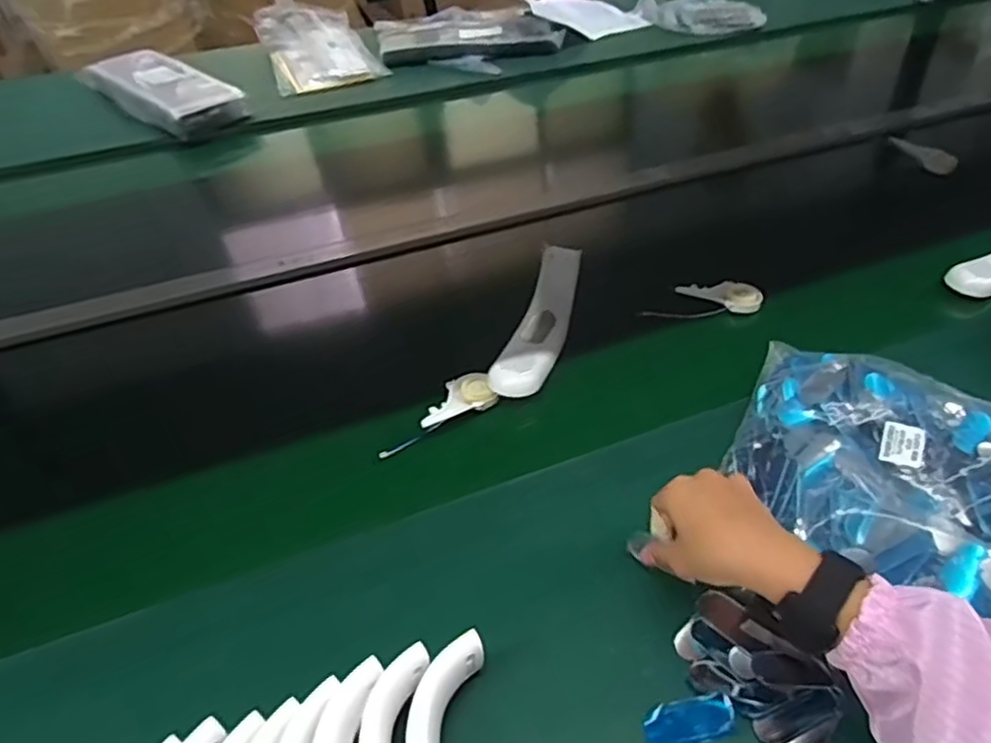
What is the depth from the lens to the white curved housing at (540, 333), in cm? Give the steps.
Edge pixels: (578, 250), (507, 400)
True size parallel to the image plane ≈ 16.8 cm
Size in pixels = √((578 - 507)² + (400 - 250)²) = 166 px
Focal length ≈ 690 px
Distance = focal length · true size / size in pixels = 690 · 16.8 / 166 = 69.8 cm
